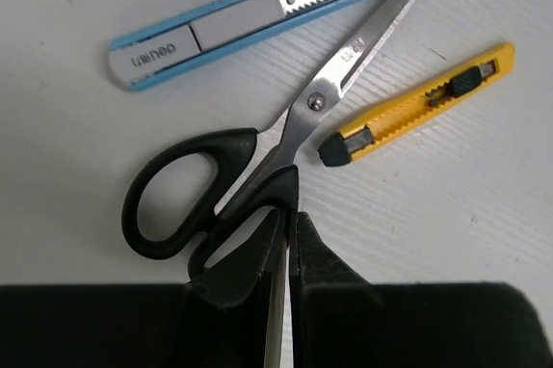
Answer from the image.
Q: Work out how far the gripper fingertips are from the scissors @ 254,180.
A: 0.020 m
